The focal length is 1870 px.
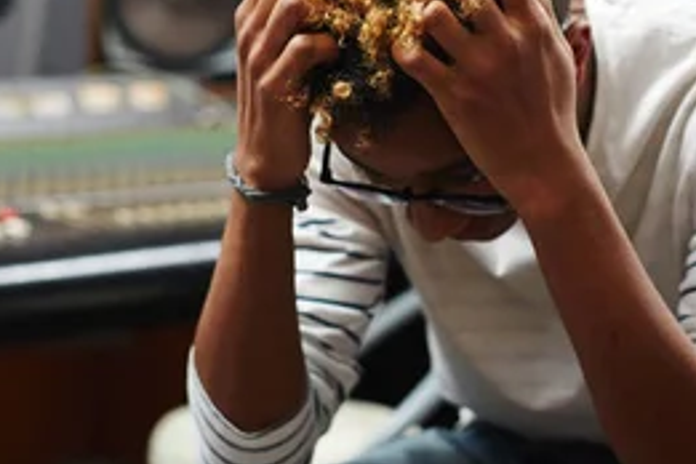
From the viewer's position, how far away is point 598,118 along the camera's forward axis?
1.37m

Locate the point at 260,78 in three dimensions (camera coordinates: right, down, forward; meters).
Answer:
(-0.06, -0.10, 1.19)

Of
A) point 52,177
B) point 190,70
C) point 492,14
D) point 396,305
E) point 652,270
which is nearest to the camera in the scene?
point 492,14

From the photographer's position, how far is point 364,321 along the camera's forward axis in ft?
4.76

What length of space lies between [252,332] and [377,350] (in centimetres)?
78

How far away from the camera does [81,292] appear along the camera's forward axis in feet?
6.24

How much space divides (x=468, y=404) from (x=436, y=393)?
0.13 meters

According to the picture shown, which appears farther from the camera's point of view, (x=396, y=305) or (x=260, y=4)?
(x=396, y=305)

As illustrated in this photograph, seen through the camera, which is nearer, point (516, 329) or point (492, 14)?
point (492, 14)

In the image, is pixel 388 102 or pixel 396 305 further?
pixel 396 305

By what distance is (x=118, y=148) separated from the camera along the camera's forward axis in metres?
2.38

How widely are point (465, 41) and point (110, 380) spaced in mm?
1903

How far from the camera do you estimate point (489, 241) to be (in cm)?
135

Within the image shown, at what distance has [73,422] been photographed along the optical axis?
2.95 metres

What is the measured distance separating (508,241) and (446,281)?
0.07m

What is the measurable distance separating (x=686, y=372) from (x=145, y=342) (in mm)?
1798

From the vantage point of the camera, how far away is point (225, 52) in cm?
278

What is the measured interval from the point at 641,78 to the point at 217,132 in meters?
1.18

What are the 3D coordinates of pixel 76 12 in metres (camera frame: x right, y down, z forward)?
(-0.50, -0.41, 3.48)

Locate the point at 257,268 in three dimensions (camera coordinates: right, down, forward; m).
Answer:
(-0.06, 0.02, 1.27)

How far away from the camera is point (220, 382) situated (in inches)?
51.4

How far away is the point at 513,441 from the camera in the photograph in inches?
57.9

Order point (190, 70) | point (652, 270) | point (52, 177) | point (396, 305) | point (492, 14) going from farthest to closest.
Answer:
point (190, 70) → point (52, 177) → point (396, 305) → point (652, 270) → point (492, 14)
